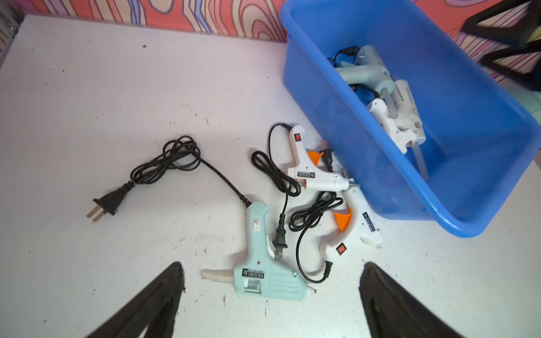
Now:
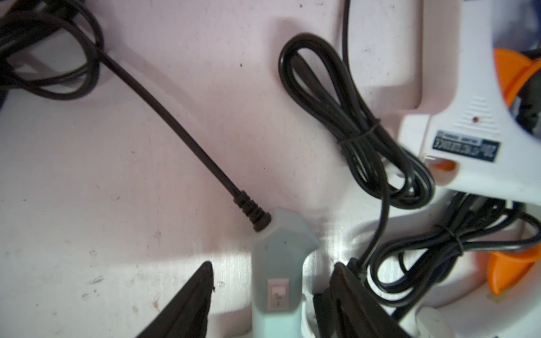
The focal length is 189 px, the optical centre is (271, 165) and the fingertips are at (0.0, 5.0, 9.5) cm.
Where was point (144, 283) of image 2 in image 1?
[201, 240]
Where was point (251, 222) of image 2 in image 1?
[245, 205]
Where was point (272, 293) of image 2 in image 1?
[254, 223]
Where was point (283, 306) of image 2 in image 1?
[258, 228]
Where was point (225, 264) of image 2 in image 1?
[235, 229]
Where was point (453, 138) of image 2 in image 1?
[302, 172]
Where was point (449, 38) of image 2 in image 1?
[295, 149]
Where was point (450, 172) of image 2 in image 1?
[305, 183]
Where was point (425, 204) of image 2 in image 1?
[299, 191]
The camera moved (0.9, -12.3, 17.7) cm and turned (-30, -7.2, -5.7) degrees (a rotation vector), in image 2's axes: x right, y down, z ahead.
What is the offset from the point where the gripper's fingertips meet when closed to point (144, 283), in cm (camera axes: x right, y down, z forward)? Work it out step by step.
Match in image 1: (201, 240)
Lens distortion: small
With the camera's turn undone = (201, 240) rotated by (30, 7.2, 5.7) degrees = (229, 131)
Parallax in y = 131 - 283 = -152 px
Pixels from centre = 131 - 165 = -34 px
Depth = (focal length * move down - pixels from centre * move ahead) / parallax = (189 * (-12.3) - (-34) * 17.7) / (-152) = (-2324.7 - (-601.8)) / (-152) = -1722.9 / (-152) = 11.3 cm
Right of the camera ~ -7.6 cm
Down from the camera ~ 6.6 cm
From the fingertips = (right, down, depth) - fingertips = (-7.6, 6.6, 11.3) - (0.0, 5.0, 9.5) = (-7.6, 1.6, 1.8) cm
Between the fingers? no
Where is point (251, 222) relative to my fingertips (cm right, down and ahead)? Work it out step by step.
Match in image 1: (245, 205)
Lens distortion: small
With the camera's turn undone = (245, 205) rotated by (30, 7.2, 5.7) degrees = (270, 102)
Parallax in y = 102 - 222 = -120 px
Pixels from centre = 102 - 165 = -63 px
Depth = (focal length * move down - pixels from centre * move ahead) / parallax = (189 * (-12.3) - (-63) * 17.7) / (-120) = (-2324.7 - (-1115.1)) / (-120) = -1209.6 / (-120) = 10.1 cm
Right of the camera ~ -1.0 cm
Down from the camera ~ 2.8 cm
From the fingertips = (right, down, depth) - fingertips = (-1.0, 2.8, 10.1) - (0.0, 5.0, 9.5) = (-1.0, -2.2, 0.6) cm
Between the fingers? maybe
